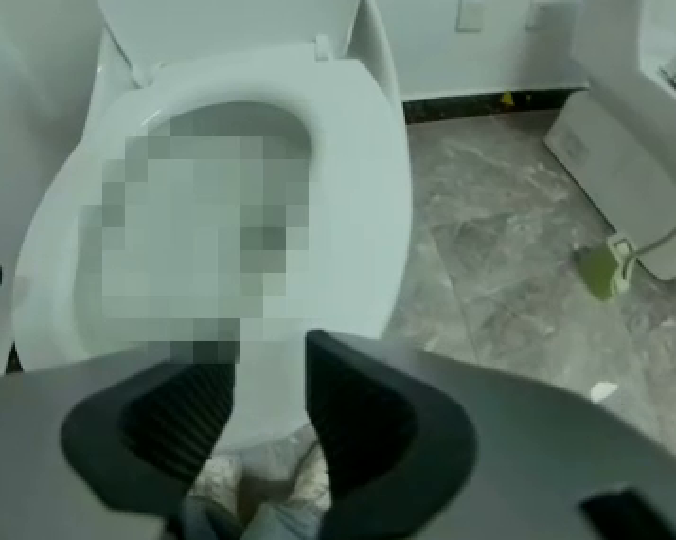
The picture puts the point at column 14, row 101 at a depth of 0.353 metres.
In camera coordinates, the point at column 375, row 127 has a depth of 0.230 metres.
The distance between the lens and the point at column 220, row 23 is 0.251 metres.
